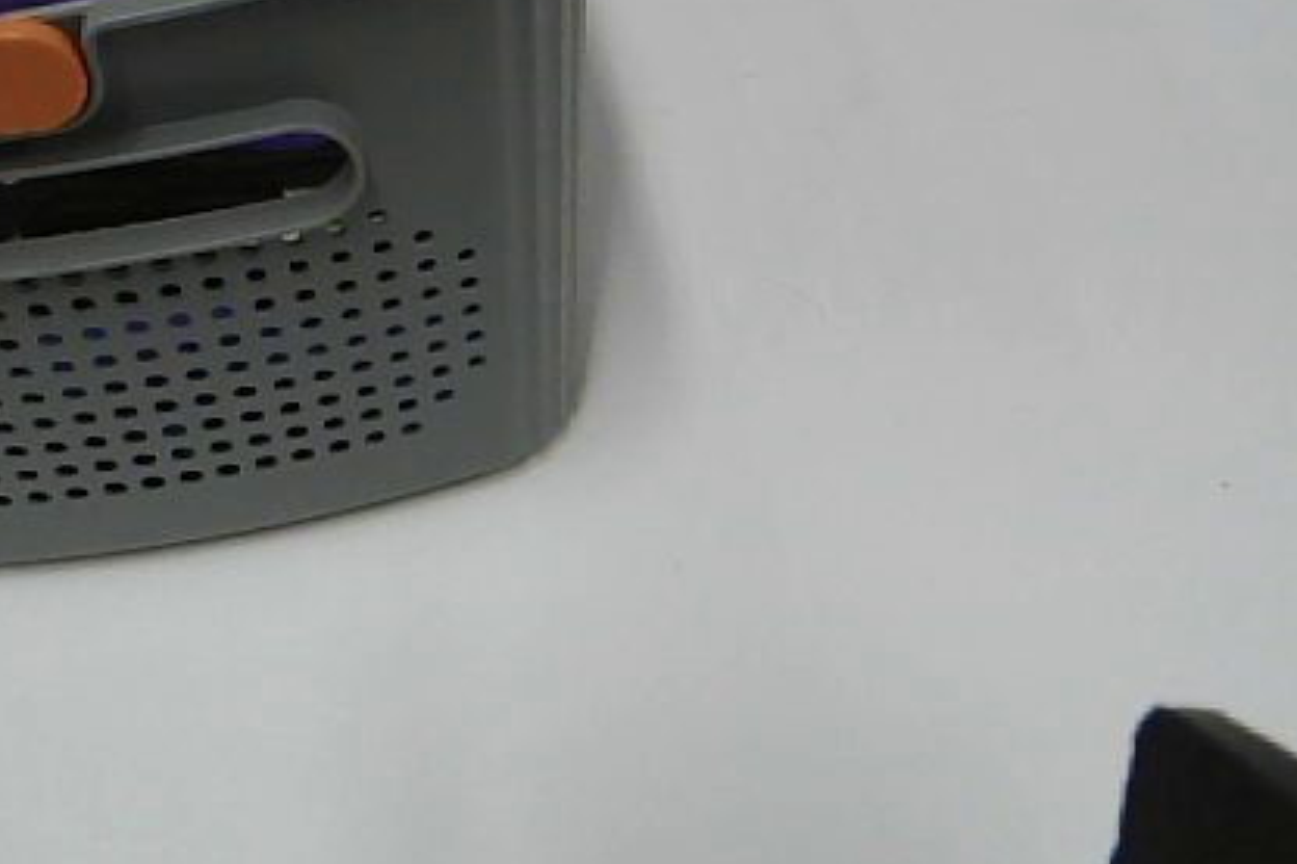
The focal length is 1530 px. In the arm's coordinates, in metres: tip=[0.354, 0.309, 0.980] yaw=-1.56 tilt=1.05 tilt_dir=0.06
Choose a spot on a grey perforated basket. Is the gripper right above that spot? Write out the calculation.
Grey perforated basket: pixel (185, 354)
Where the gripper would land: below the picture
Gap right in the picture ≈ -0.086 m
Gap up in the picture ≈ 0.193 m
Picture right, in the arm's axes = (cos(yaw), sin(yaw)) = (cos(-1.56), sin(-1.56)) = (0.011, -1.000)
Picture up, in the arm's axes = (-sin(yaw), cos(yaw)) = (1.000, 0.011)
Move = gap right × picture right + gap up × picture up = -0.086 × (0.011, -1.000) + 0.193 × (1.000, 0.011) = (0.192, 0.088) m
New position = tip + move = (0.354, 0.309) + (0.192, 0.088) = (0.546, 0.397) m
Distance to move = √(0.192² + 0.088²) = 0.211 m
Lined up (within 0.02 m)? 0.211 ≥ 0.02, so no
